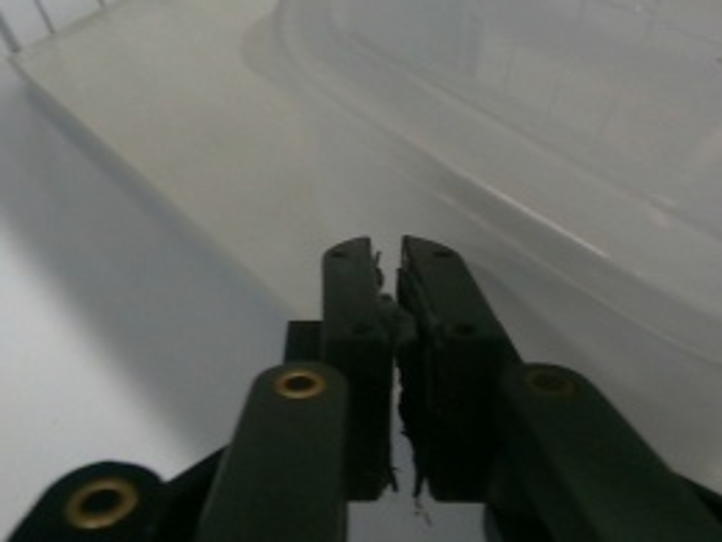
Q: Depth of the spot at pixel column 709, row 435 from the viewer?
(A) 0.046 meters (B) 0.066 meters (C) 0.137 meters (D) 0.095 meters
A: (C) 0.137 meters
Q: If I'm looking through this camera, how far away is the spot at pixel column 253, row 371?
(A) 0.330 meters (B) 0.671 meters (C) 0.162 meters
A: (C) 0.162 meters
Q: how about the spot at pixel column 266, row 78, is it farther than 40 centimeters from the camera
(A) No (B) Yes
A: (A) No
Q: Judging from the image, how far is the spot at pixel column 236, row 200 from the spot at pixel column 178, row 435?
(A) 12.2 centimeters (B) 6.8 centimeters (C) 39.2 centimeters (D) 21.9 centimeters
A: (B) 6.8 centimeters
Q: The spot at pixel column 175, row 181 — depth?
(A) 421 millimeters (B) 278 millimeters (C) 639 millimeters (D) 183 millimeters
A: (D) 183 millimeters
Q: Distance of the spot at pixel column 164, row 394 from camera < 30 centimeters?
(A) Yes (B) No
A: (A) Yes
